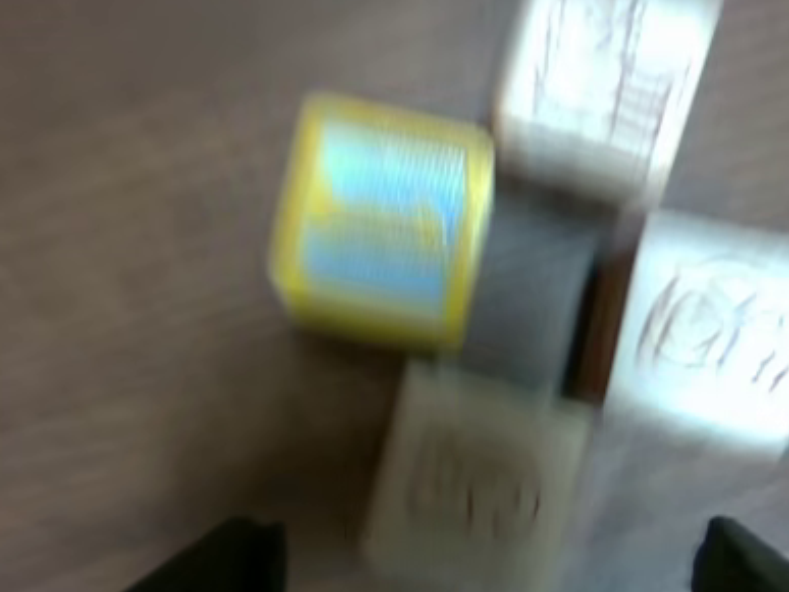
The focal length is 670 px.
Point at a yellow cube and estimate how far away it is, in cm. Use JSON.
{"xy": [384, 215], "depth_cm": 10.3}
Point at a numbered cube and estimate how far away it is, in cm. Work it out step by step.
Location: (622, 5)
Endpoints: (513, 41), (693, 94)
Span in the image = √((693 − 513)² + (94 − 41)²) = 188 px
True span ≈ 2.9 cm
Distance from the camera = focal length × true span ÷ span in the image = 670 × 2.9 ÷ 188 = 10.3 cm
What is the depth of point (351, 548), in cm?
13.2
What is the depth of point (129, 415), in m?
0.133
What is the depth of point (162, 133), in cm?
13.4
